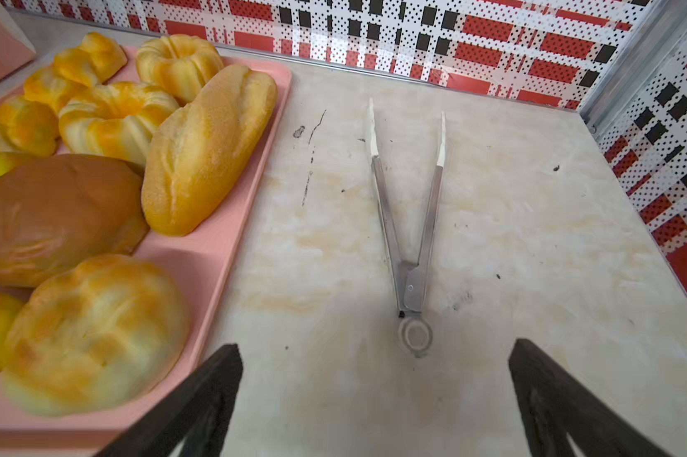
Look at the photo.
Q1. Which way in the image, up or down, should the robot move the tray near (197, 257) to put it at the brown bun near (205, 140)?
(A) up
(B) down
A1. A

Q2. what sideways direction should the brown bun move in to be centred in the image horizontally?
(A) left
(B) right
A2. B

